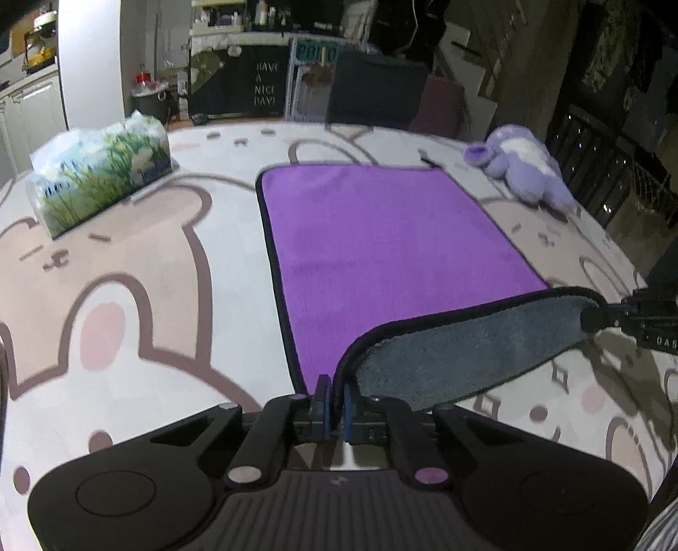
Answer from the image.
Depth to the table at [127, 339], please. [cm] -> 19.5 centimetres
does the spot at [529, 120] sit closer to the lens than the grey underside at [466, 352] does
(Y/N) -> N
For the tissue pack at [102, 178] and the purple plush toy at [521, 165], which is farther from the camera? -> The purple plush toy
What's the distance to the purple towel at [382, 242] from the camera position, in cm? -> 30.0 centimetres
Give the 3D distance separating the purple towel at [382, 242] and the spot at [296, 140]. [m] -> 0.260 metres
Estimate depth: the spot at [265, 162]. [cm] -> 37.6 centimetres
